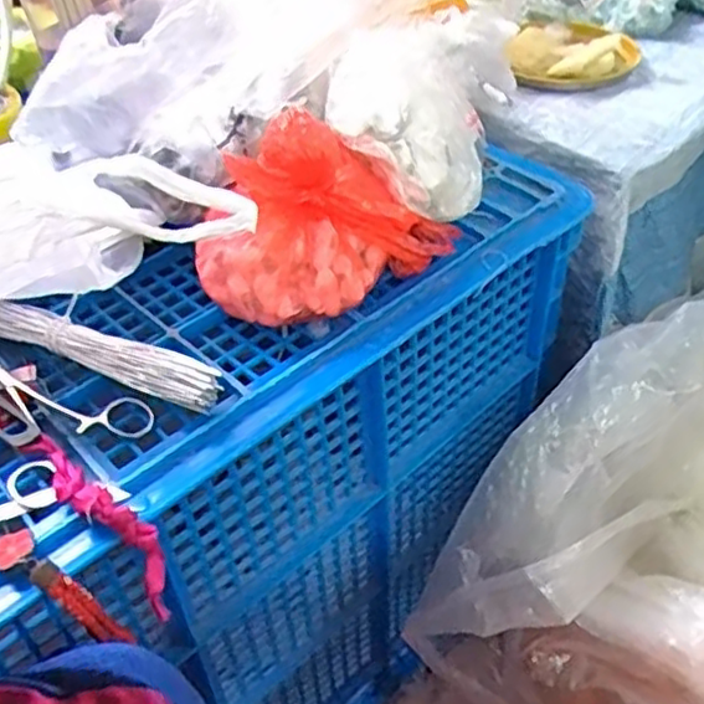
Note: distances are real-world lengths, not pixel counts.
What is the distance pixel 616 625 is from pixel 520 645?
7.2cm

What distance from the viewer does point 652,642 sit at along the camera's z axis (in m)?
0.553

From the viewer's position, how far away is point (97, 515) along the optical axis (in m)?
0.400

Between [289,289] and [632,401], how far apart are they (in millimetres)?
263

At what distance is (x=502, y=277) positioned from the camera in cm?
58.9

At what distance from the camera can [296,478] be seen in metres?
0.529

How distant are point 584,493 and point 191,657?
299 mm

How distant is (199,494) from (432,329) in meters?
0.200

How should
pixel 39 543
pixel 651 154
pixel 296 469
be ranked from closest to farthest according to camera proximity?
pixel 39 543
pixel 296 469
pixel 651 154

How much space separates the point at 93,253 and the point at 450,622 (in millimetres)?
377

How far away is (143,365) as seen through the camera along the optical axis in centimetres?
46.6

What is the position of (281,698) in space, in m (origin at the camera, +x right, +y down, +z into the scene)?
(-0.061, 0.297, 0.683)

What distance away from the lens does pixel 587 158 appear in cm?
64.6

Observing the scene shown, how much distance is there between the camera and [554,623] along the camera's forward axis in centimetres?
55.2

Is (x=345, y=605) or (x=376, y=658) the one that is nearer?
(x=345, y=605)

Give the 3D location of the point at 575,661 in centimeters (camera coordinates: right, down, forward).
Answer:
(16.1, 22.2, 57.7)

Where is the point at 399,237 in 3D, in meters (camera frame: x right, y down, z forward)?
(0.032, -0.077, 0.524)

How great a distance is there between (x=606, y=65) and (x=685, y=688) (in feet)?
1.694

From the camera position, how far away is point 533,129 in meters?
0.678

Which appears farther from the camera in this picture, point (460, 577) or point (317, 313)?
point (460, 577)

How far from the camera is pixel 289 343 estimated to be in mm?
512

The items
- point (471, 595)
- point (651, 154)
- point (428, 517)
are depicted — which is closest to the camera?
point (471, 595)

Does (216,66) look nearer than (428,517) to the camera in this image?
Yes
